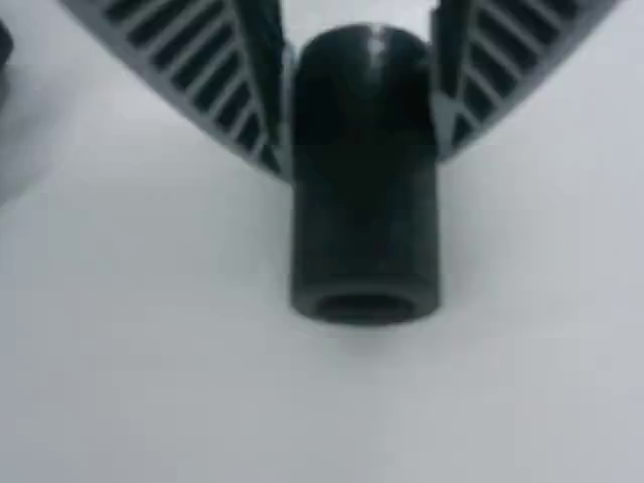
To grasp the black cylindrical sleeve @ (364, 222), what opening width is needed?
Somewhere near 2.8 cm.

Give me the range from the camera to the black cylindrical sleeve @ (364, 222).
Somewhere near 8.0 cm.

